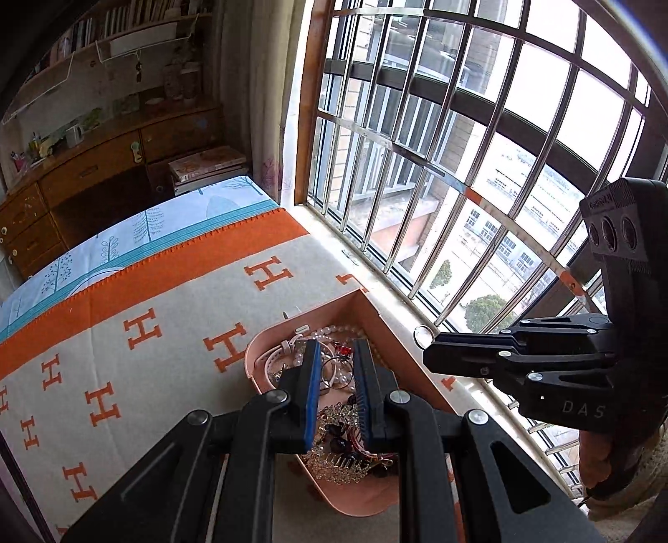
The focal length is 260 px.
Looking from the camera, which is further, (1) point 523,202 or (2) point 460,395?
(1) point 523,202

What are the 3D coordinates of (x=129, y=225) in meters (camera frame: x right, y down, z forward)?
(-0.358, -0.103, 0.340)

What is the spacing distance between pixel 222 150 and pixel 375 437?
0.989 meters

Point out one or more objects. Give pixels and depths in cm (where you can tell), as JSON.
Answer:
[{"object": "red stone", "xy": [344, 351], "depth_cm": 25.4}, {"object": "barred window", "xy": [460, 167]}, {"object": "pink jewelry box", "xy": [374, 315], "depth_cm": 24.3}]

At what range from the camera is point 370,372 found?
3.70 inches

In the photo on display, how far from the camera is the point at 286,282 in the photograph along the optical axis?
1.005 feet

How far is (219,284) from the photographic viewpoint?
291mm

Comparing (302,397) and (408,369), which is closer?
(302,397)

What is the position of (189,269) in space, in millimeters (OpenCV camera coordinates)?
(-186, -19, 298)

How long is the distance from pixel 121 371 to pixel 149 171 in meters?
0.923

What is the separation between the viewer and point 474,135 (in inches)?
16.21

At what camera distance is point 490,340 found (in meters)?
0.126

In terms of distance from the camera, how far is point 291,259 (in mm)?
333

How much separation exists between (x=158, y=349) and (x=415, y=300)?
68.3cm

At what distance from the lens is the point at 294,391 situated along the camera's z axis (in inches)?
3.31

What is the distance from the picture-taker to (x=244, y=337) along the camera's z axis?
25.2 cm

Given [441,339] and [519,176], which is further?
[519,176]

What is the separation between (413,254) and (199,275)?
582mm
